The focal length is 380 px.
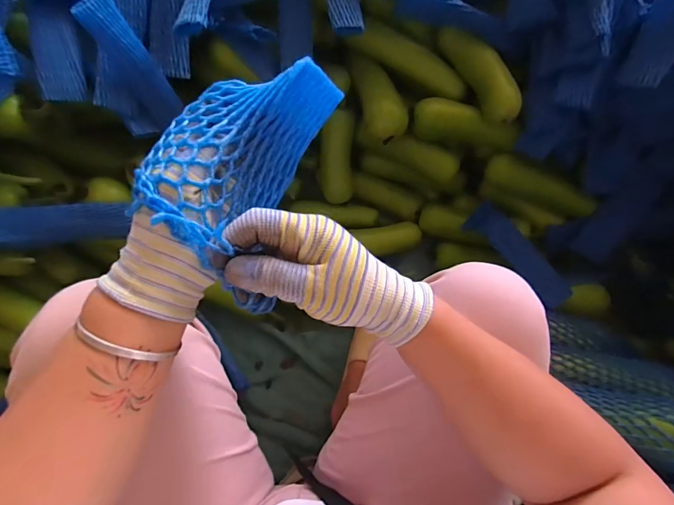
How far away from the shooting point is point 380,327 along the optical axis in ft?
0.853

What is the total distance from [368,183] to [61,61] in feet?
1.686

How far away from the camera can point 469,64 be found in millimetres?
610

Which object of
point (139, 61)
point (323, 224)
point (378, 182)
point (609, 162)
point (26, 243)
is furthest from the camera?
point (378, 182)

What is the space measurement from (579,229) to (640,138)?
0.526ft

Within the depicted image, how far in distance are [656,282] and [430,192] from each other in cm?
40.7

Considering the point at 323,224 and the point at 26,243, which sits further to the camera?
the point at 26,243

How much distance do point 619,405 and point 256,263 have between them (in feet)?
1.764

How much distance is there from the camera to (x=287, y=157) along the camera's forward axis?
27.7 centimetres

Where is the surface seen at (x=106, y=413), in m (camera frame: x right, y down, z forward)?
(-0.135, 0.094, 0.221)

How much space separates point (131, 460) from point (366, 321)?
0.585 feet

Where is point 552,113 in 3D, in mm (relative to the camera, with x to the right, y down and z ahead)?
(332, -214, 581)

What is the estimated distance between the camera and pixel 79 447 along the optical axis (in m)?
0.213

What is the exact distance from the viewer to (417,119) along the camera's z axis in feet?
2.092

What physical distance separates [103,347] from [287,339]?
1.692 feet

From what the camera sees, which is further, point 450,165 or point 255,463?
point 450,165

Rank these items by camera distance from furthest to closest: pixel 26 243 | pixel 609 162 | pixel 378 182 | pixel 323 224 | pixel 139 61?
pixel 378 182 → pixel 609 162 → pixel 26 243 → pixel 139 61 → pixel 323 224

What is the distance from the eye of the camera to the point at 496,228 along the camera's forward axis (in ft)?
2.169

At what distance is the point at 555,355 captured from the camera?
572 mm

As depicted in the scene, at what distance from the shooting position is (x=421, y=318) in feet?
0.842

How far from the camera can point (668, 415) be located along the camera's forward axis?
0.473 metres

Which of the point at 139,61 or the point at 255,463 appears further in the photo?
the point at 139,61

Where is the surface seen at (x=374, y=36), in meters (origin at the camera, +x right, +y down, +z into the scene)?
(0.064, -0.370, 0.645)
